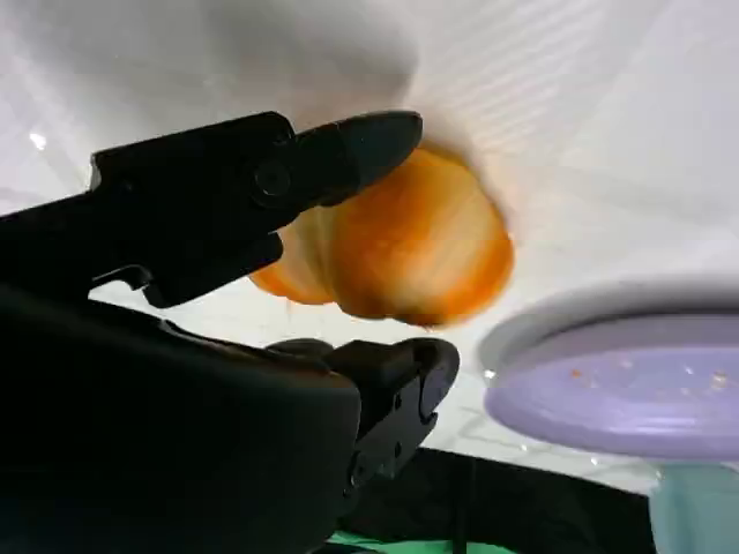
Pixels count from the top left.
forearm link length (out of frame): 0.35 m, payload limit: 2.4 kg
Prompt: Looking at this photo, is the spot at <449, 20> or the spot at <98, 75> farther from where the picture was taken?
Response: The spot at <98, 75>

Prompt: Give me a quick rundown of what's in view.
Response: A black gripper reaches in from the left with its fingers open around a browned piece of food on a white surface. To the right is a rounded dish with a few crumbs on it. Past the edge of the surface at the bottom it's dark, with a bit of green showing.

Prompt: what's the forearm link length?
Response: The forearm link is 0.35 m long.

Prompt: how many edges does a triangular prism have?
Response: A triangular prism has nine edges.

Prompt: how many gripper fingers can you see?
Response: There are two gripper fingers in view.

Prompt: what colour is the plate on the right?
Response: Light purple

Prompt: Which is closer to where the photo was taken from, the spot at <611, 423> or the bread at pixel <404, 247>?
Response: The bread at pixel <404, 247>

